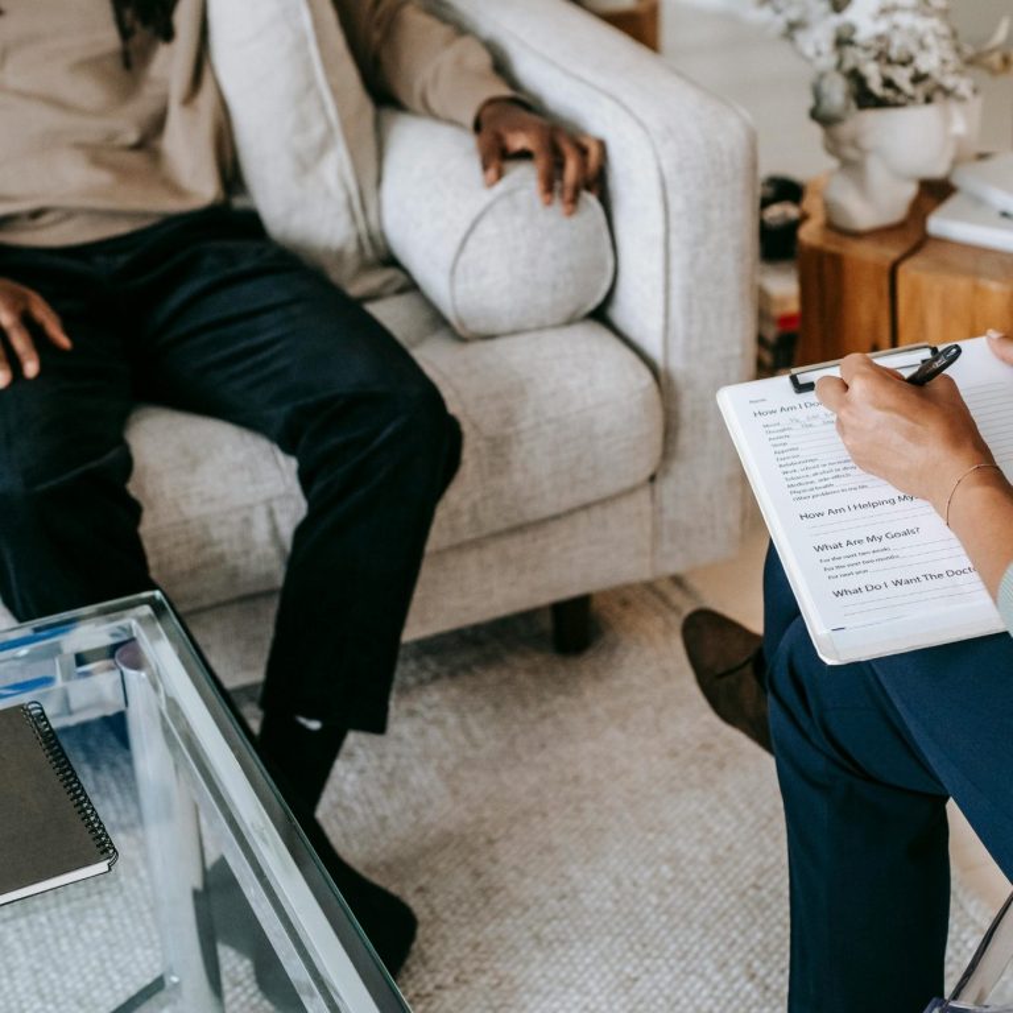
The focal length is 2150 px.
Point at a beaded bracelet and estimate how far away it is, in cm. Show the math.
Position in the image: (958, 484)
Opposite edges: (945, 519), (983, 464)
Apparent size = sqrt((983 - 945)^2 + (519 - 464)^2) = 67 px
True size ≈ 5.6 cm
Depth = focal length * true size / apparent size = 2150 * 5.6 / 67 = 179.7 cm
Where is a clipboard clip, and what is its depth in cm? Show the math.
Position in the image: (884, 356)
Opposite edges: (790, 379), (938, 350)
Apparent size = sqrt((938 - 790)^2 + (379 - 350)^2) = 151 px
True size ≈ 14.1 cm
Depth = focal length * true size / apparent size = 2150 * 14.1 / 151 = 200.8 cm
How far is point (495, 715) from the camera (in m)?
2.770
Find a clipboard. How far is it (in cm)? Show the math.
Position in the image: (860, 517)
Opposite edges: (805, 367), (918, 646)
Apparent size = sqrt((918 - 805)^2 + (646 - 367)^2) = 301 px
True size ≈ 26.1 cm
Depth = focal length * true size / apparent size = 2150 * 26.1 / 301 = 186.4 cm
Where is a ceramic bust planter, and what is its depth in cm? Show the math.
Position in the image: (893, 158)
Opposite edges: (825, 205), (979, 99)
Apparent size = sqrt((979 - 825)^2 + (205 - 99)^2) = 187 px
True size ≈ 24.7 cm
Depth = focal length * true size / apparent size = 2150 * 24.7 / 187 = 284.0 cm
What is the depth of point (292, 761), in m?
2.402
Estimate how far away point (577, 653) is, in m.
2.885
